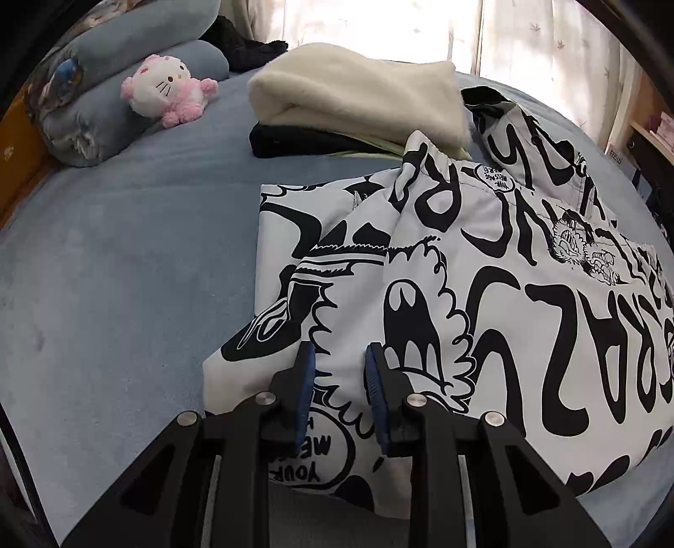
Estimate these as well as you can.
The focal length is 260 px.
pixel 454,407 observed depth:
11 centimetres.
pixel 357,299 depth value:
14 centimetres.
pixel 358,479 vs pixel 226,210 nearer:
Pixel 358,479.
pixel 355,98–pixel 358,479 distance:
32 centimetres.
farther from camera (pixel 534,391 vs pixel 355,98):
Pixel 355,98.
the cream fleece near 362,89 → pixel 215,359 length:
30 centimetres.
